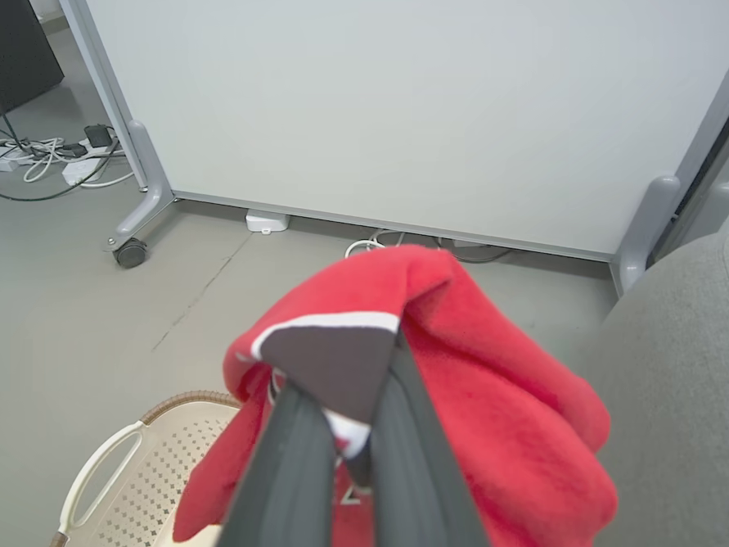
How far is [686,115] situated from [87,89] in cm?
206.6

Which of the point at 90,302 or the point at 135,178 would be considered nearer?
the point at 90,302

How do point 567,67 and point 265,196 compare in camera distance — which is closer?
point 567,67

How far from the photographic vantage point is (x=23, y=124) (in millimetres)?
1439

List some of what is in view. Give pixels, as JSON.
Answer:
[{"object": "jersey", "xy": [499, 399]}]

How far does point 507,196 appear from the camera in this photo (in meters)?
0.676

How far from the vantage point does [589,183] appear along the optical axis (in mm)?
622

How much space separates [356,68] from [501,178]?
11.38 inches

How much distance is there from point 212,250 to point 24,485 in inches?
19.53

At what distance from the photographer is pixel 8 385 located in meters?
0.632

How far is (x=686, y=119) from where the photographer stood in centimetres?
52.0

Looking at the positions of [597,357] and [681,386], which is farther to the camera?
[597,357]

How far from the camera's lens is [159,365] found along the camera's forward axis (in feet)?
2.144

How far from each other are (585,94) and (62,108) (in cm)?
186.0

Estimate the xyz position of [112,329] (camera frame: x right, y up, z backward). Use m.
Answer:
(-0.456, -0.102, -0.708)

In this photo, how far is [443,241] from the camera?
0.831 metres

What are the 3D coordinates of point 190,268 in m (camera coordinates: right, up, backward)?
(-0.360, 0.010, -0.815)

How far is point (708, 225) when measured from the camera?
1.980 feet
